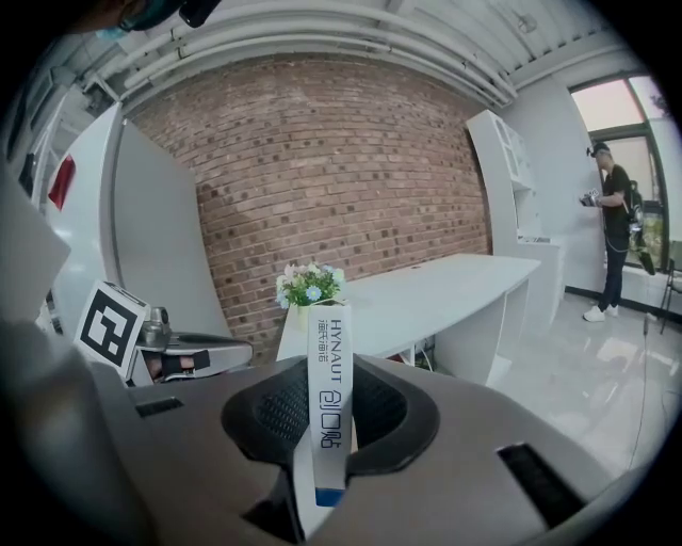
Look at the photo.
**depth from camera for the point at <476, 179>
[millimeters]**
1068 mm.

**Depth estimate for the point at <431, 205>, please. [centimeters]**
98.2 cm.

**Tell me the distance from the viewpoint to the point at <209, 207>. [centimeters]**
68.2 cm.

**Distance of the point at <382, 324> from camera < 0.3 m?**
No.

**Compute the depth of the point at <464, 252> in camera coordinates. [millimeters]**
1112 mm.

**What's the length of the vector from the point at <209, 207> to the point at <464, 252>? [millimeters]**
1758 mm.

